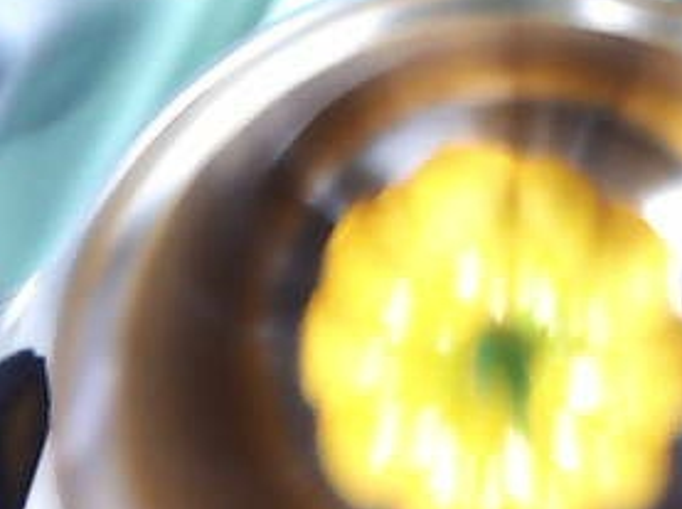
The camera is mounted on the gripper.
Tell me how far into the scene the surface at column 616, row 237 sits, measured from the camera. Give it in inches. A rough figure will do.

about 8 in

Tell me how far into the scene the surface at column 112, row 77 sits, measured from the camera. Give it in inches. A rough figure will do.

about 8 in

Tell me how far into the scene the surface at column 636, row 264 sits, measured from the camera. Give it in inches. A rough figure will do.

about 8 in

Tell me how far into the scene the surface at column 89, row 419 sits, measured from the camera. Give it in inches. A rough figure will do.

about 7 in

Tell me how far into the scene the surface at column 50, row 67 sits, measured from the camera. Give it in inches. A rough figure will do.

about 8 in

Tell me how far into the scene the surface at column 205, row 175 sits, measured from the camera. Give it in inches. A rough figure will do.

about 7 in

